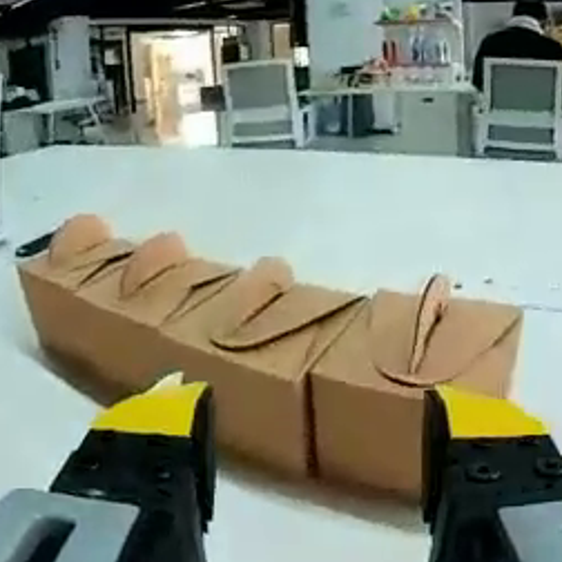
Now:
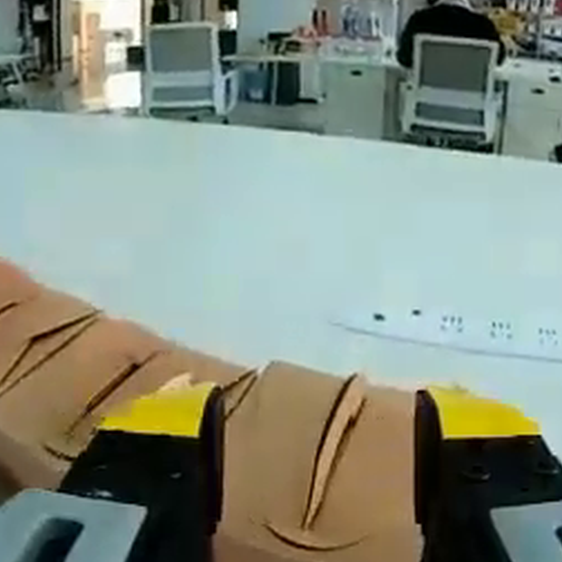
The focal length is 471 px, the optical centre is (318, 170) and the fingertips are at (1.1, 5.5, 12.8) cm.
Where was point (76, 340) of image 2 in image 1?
[227, 287]
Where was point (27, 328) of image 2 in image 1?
[188, 280]
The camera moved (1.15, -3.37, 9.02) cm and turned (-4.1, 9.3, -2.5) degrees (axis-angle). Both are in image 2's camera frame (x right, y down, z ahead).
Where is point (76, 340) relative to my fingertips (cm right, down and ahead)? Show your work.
Match in image 1: (227, 287)
Lens distortion: too large to triangulate
Depth by eye: about 20.1 cm
Right of the camera: about -12.0 cm
Down from the camera: about 8.4 cm
Offset = (right, down, depth) - fingertips = (-12.0, 8.4, 20.1) - (1.1, 5.5, 12.8) = (-13.1, 2.9, 7.3) cm
Would closing now pinch that exact spot? no
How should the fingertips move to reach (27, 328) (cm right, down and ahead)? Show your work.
Match in image 1: (188, 280)
Lens distortion: too large to triangulate
Depth by eye: about 20.4 cm
Right of the camera: about -15.4 cm
Down from the camera: about 8.4 cm
Offset = (right, down, depth) - fingertips = (-15.4, 8.4, 20.4) - (1.1, 5.5, 12.8) = (-16.5, 2.9, 7.6) cm
Would closing now pinch that exact spot? no
